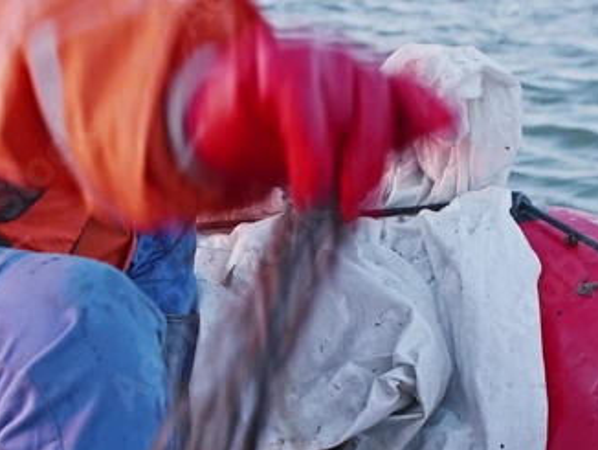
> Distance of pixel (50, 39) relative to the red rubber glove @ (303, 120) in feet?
0.8 feet
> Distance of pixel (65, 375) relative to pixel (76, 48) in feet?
2.0 feet
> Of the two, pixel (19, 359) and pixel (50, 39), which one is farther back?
pixel (19, 359)
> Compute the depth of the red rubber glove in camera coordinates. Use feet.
5.3 feet
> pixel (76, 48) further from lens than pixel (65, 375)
no
